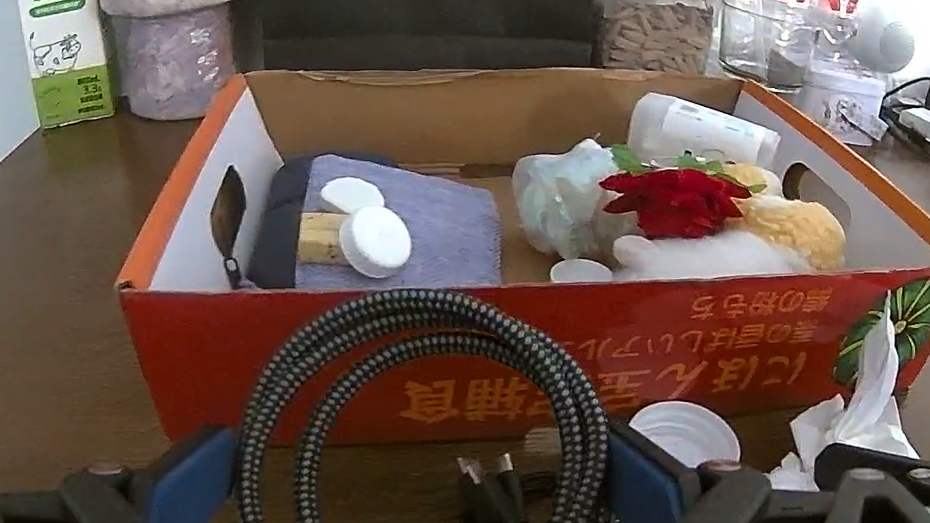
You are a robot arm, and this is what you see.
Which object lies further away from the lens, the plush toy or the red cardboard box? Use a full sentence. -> Between the plush toy and the red cardboard box, the more distant from the lens is the plush toy.
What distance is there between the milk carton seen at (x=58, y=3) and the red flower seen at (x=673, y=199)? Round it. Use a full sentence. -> The Euclidean distance from the milk carton to the red flower measures 50 cm.
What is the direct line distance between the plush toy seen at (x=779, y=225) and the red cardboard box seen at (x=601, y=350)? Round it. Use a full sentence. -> The Euclidean distance from the plush toy to the red cardboard box measures 11 cm.
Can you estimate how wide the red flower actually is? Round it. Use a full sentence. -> The real-world width of the red flower is close to 3 cm.
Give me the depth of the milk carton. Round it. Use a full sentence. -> From the lens, the milk carton is about 47 cm away.
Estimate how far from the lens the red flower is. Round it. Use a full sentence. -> The red flower lies at roughly 26 cm from the camera.
